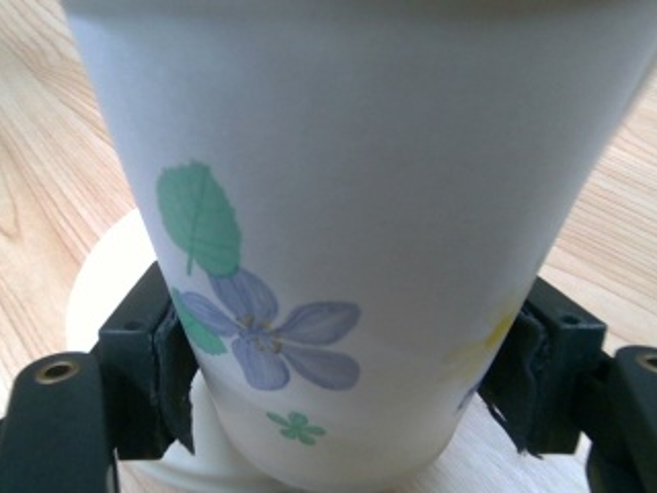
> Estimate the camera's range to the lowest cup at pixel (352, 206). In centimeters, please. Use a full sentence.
The distance between the lens and the lowest cup at pixel (352, 206) is 4.2 cm.
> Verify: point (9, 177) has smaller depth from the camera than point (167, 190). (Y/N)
N
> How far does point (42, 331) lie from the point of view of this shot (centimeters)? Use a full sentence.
The distance from the camera to point (42, 331) is 12.5 cm.
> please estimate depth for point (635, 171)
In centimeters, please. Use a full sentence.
The distance from the camera to point (635, 171) is 19.1 cm.
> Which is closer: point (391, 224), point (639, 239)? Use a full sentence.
For point (391, 224) versus point (639, 239), closer to the camera is point (391, 224).
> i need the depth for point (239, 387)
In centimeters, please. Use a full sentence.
From the viewpoint of this photo, point (239, 387) is 6.7 cm away.
